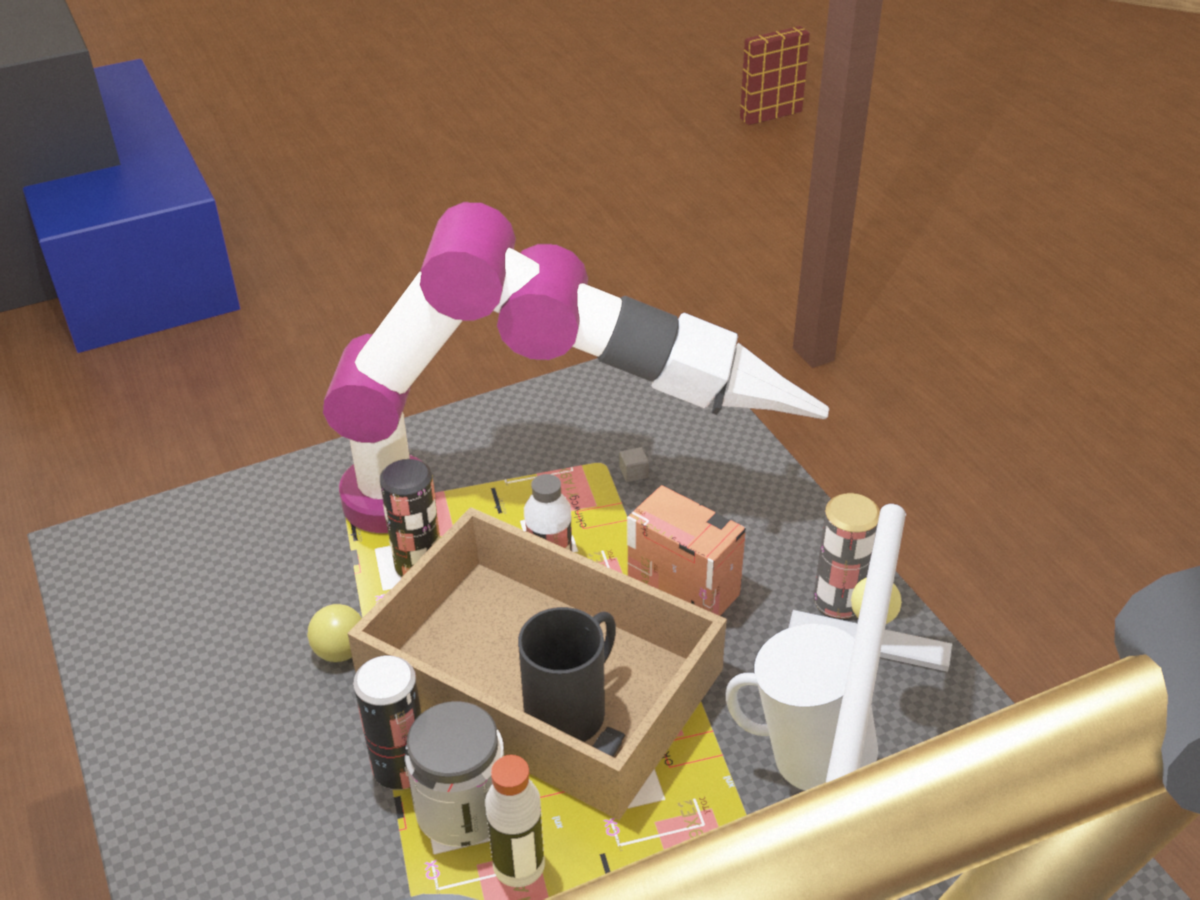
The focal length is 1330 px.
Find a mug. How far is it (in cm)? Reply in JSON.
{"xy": [560, 650], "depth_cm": 126.7}
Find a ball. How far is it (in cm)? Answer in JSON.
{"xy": [332, 632], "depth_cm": 129.2}
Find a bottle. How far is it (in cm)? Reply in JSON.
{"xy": [514, 823], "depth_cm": 107.6}
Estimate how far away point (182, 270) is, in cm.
280.5
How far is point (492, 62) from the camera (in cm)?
383.2
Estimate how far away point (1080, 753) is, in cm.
63.6
